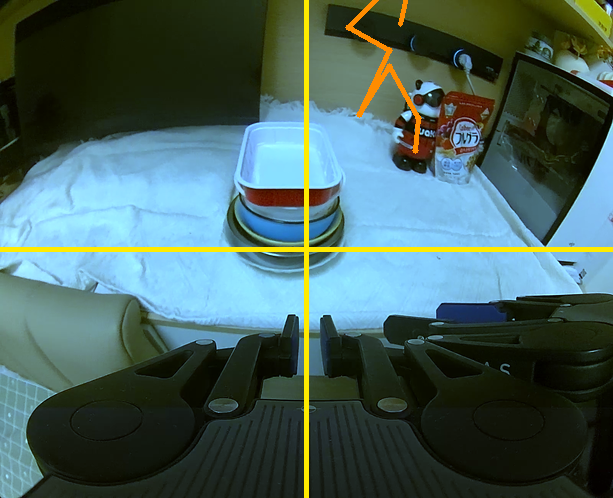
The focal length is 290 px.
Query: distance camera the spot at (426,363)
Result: approximately 3.0 inches
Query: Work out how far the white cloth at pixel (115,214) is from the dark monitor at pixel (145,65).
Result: approximately 13.5 inches
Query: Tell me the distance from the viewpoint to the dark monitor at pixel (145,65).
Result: approximately 18.0 inches
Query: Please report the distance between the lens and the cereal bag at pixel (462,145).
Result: approximately 24.3 inches
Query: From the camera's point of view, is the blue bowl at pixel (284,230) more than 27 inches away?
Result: nope
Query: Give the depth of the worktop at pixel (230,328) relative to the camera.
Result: approximately 13.7 inches
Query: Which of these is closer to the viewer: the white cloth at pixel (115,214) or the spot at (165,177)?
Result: the white cloth at pixel (115,214)
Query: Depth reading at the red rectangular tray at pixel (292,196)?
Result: approximately 12.6 inches
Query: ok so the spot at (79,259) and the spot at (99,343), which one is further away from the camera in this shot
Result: the spot at (79,259)
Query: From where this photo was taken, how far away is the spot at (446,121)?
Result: approximately 22.5 inches
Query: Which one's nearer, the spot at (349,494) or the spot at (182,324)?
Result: the spot at (349,494)
